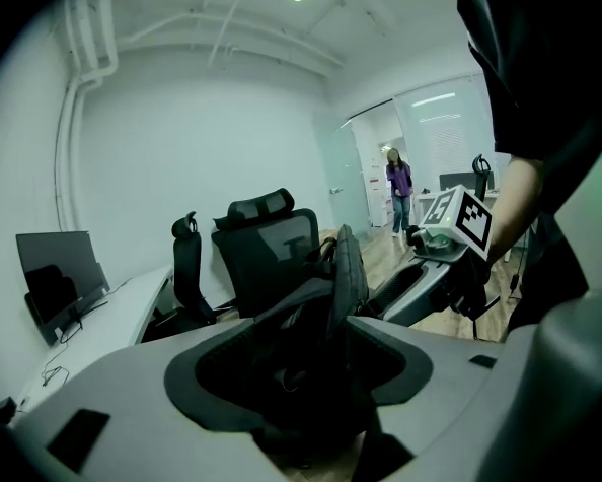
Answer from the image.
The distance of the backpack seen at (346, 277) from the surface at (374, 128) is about 3.868 meters.
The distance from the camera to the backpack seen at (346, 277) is 0.211 meters.
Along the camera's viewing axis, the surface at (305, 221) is 0.816 meters out.
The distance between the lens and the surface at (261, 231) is 0.790 meters.
